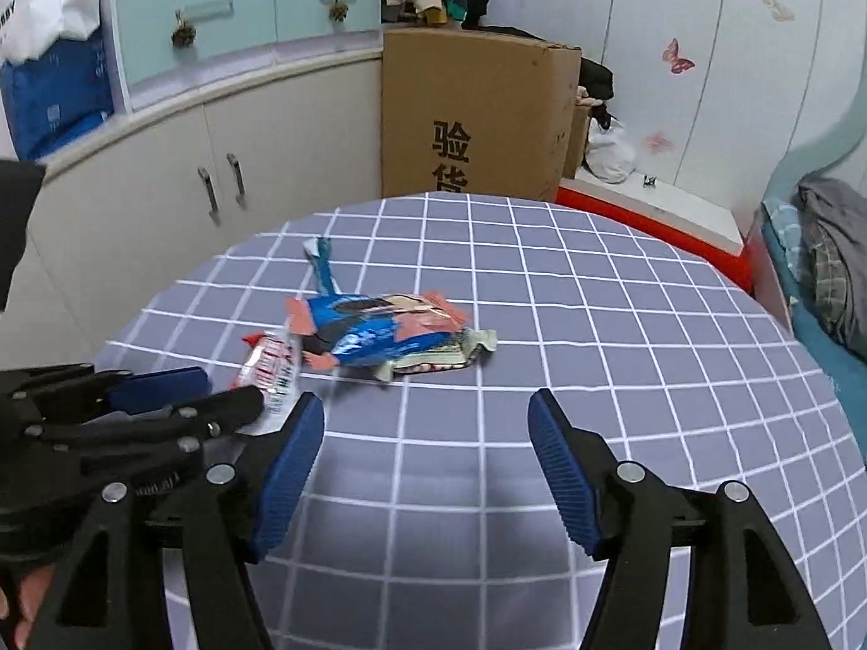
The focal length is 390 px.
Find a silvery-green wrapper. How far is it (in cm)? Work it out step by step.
Pixel: (463, 348)
Opposite edges: (384, 381), (496, 335)
Apparent size = sqrt((496 - 384)^2 + (381 - 335)^2) = 121 px
Real size: about 6.4 cm
Distance = focal length * real size / apparent size = 390 * 6.4 / 121 = 20.6 cm
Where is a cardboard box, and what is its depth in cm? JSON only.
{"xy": [478, 111], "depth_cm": 82.9}
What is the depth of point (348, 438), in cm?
17.4
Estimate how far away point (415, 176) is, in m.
1.026
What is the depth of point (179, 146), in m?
0.553
